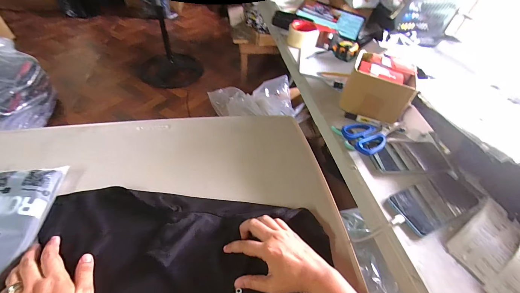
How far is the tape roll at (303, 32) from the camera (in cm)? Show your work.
Opposite edges: (288, 34), (319, 34)
Physical span ≈ 10.8 cm
Apparent span = 319 − 288 = 31 px
Focal length ≈ 240 px
Distance from the camera = focal length × physical span ÷ apparent span = 240 × 10.8 ÷ 31 = 83.6 cm
